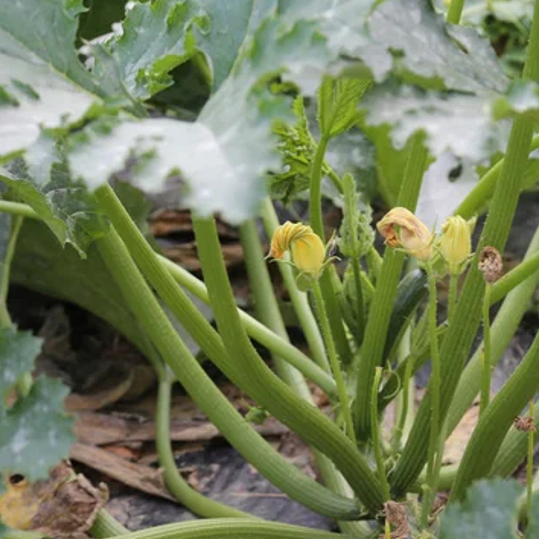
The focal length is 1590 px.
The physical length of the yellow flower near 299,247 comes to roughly 1.8 in.
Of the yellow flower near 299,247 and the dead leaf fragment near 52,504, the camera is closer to the yellow flower.
